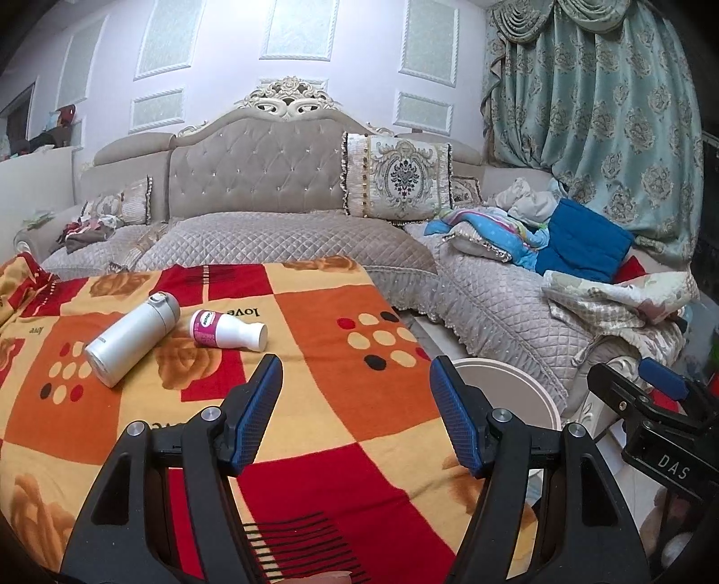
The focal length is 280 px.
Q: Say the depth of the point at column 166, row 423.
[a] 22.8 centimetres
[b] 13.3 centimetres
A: a
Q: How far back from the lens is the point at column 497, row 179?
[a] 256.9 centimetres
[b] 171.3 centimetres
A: b
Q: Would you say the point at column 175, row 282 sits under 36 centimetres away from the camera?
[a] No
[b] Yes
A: a
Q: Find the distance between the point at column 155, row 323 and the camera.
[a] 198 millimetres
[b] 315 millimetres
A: b
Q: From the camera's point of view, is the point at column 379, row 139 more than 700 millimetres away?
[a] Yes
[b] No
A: a
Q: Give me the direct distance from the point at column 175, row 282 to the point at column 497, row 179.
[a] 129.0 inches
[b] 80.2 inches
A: b
